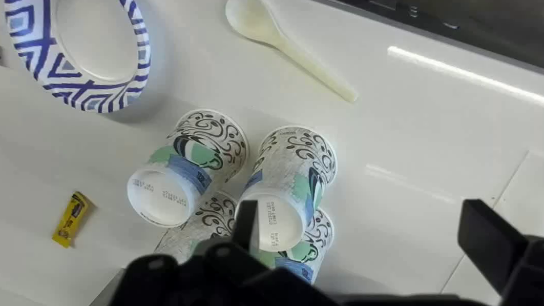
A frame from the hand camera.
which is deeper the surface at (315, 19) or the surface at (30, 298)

the surface at (30, 298)

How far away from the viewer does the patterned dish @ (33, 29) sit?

39.8 cm

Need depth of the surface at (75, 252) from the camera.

57.7 cm

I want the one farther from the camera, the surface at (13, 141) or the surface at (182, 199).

the surface at (13, 141)

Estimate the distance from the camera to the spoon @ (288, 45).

35.3 cm

